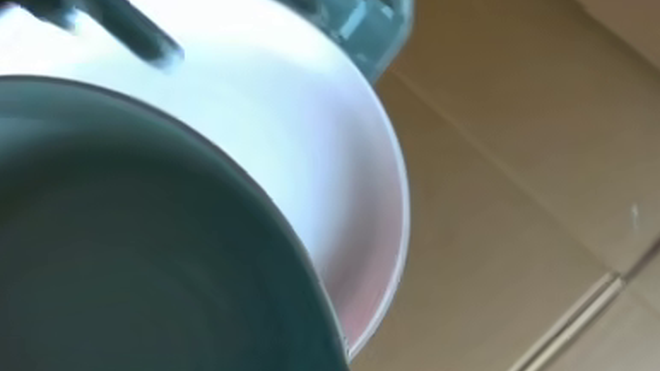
| pixel of the white bowl | (335, 156) |
| estimated 3D distance, pixel (101, 151) to pixel (72, 300) (inches) | 1.4 |
